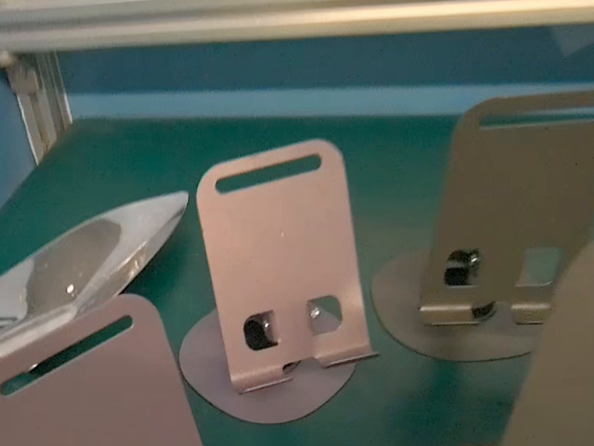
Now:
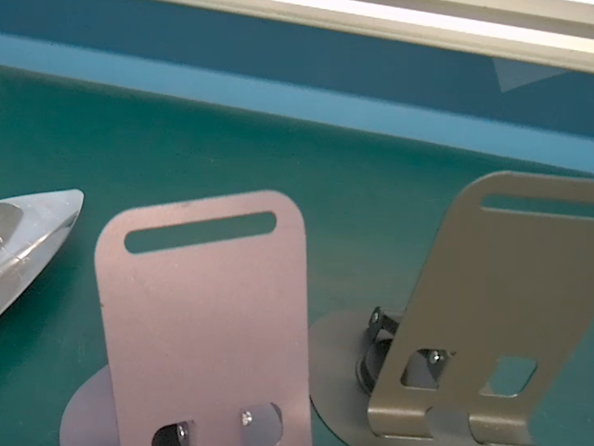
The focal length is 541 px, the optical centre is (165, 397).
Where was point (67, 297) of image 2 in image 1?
[179, 270]
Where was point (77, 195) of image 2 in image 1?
[183, 195]
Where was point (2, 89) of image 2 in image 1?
[121, 133]
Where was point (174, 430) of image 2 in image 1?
[259, 321]
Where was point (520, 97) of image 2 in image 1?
[586, 56]
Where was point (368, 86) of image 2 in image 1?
[431, 75]
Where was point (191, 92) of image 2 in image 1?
[273, 109]
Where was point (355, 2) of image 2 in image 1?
[404, 7]
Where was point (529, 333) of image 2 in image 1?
[544, 223]
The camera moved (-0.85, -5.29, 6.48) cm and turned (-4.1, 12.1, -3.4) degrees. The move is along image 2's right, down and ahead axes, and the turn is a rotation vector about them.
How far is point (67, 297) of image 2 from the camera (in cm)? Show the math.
Same point in image 1: (179, 270)
Lens distortion: small, but non-square pixels can throw off triangulation
Estimated depth ≈ 25.3 cm
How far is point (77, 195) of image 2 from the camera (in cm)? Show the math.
Same point in image 1: (183, 195)
Lens distortion: small, but non-square pixels can throw off triangulation
Estimated depth ≈ 26.7 cm
